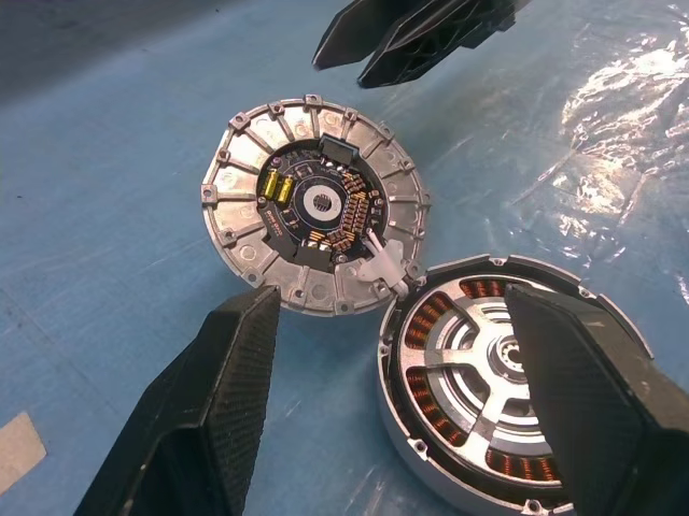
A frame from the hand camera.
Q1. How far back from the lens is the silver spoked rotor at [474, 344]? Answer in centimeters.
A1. 15.1 cm

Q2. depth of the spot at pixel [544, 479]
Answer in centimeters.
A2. 12.5 cm

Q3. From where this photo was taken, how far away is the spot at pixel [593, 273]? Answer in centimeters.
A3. 21.8 cm

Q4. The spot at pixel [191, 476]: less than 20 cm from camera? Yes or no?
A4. Yes

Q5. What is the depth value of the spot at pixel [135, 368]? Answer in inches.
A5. 7.5 in

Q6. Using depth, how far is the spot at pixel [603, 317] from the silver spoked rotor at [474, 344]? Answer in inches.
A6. 2.9 in

